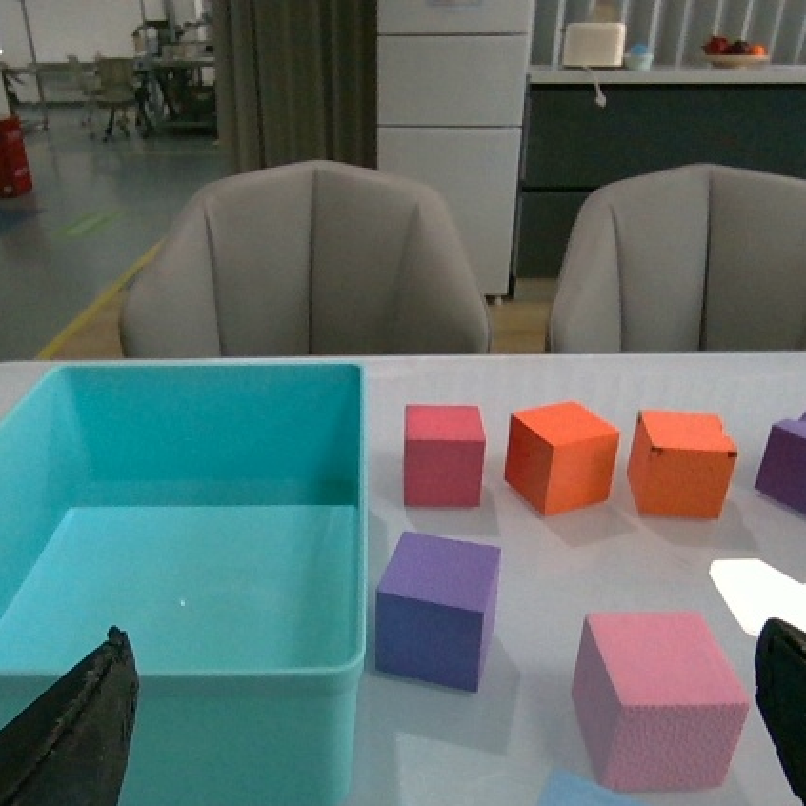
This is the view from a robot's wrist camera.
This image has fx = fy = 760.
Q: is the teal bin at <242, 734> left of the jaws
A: yes
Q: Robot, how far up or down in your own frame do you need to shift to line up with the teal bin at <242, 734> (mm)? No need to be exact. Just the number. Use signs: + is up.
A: -185
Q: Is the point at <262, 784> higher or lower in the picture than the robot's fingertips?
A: lower
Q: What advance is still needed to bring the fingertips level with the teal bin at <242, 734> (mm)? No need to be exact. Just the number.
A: 141
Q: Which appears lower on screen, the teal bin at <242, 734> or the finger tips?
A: the teal bin at <242, 734>
